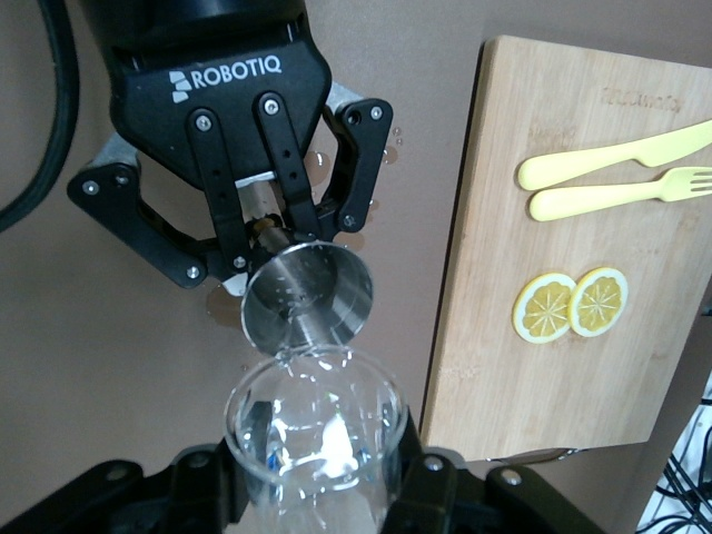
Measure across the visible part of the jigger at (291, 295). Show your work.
Real size ≈ 4.6 cm
Edges: (248, 284), (367, 315)
Size in pixels = √((367 - 248)² + (315 - 284)²) = 123 px
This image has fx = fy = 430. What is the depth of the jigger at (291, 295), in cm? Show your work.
Depth = focal length · real size / size in pixels = 430 · 4.6 / 123 = 16.1 cm
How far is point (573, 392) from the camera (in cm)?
37.2
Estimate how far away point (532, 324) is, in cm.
33.3
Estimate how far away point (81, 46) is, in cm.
23.1
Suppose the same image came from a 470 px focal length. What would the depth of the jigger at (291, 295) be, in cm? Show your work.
Depth = focal length · real size / size in pixels = 470 · 4.6 / 123 = 17.6 cm
